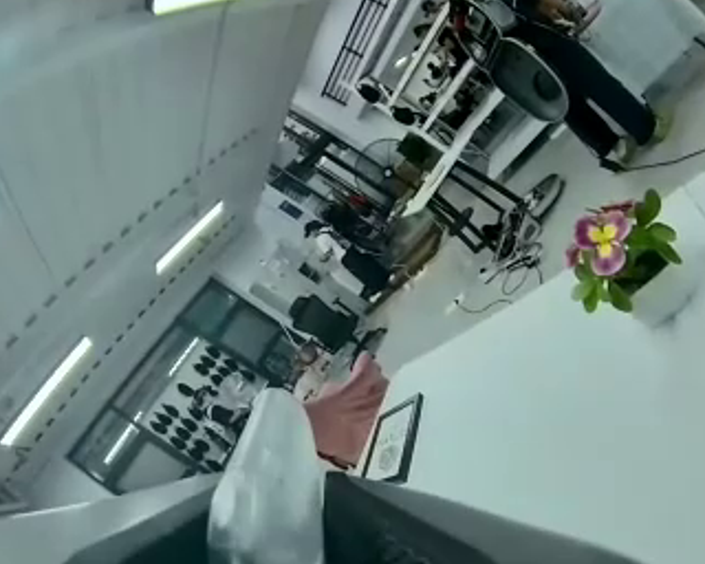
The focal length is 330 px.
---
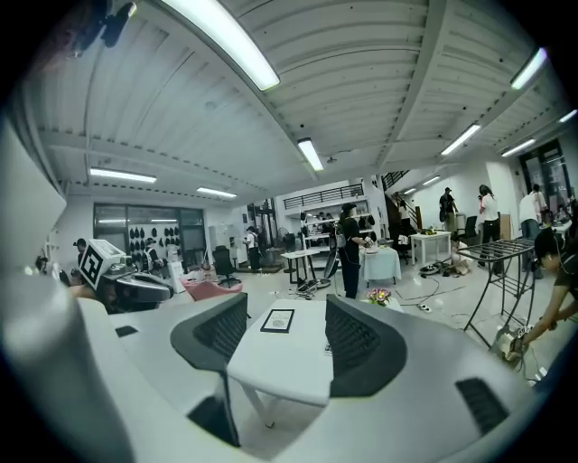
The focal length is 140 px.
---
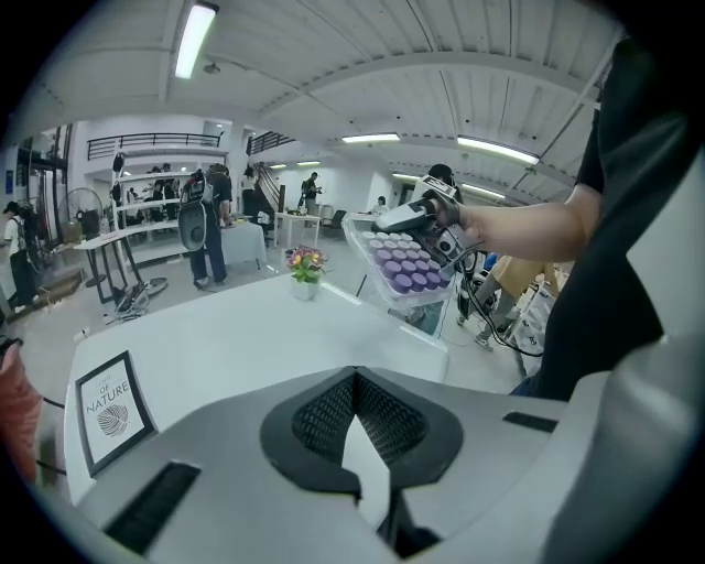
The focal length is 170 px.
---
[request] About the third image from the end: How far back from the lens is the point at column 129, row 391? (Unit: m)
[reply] 3.53m
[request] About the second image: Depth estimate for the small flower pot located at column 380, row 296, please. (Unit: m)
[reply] 0.55m
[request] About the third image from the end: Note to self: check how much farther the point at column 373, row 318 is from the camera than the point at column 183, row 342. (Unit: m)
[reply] 0.67m
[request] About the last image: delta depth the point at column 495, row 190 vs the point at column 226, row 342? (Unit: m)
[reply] 3.20m
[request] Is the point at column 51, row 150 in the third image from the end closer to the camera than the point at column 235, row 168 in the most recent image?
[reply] yes
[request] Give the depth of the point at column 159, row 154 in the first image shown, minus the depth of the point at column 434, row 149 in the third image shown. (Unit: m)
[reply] -0.42m
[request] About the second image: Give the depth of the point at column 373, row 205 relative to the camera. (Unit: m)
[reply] 3.67m
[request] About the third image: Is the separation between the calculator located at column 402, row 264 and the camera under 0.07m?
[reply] no
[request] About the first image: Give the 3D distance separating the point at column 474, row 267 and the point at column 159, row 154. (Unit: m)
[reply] 3.08m
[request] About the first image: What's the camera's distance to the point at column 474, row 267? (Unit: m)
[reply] 3.19m
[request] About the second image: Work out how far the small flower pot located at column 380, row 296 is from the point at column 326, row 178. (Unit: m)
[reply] 4.29m
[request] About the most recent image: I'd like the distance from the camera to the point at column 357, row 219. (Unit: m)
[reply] 0.23m
